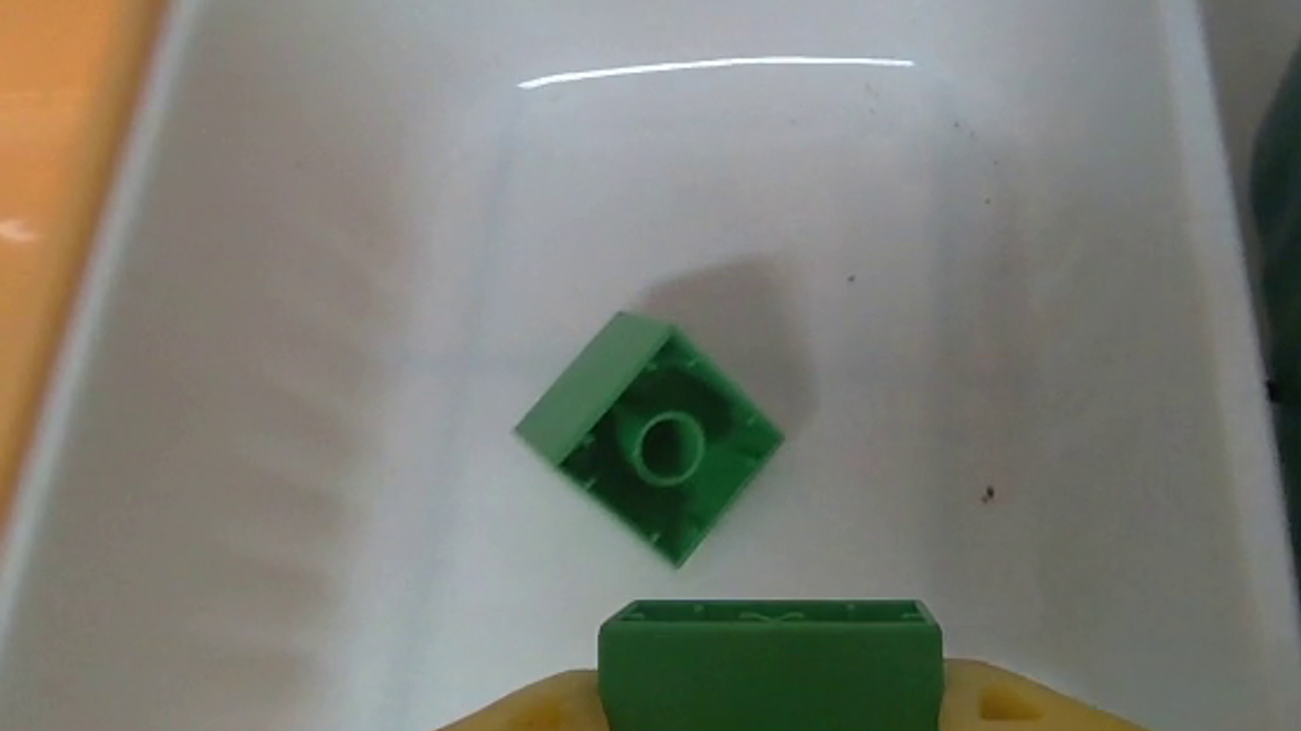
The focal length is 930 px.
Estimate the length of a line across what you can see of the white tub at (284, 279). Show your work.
Physical size ≈ 16.2 cm
Edges: (55, 397), (1244, 268)
Size in pixels = √((1244 − 55)² + (397 − 268)²) = 1196 px
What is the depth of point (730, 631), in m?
0.082
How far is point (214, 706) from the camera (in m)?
0.142
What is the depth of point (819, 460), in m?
0.177
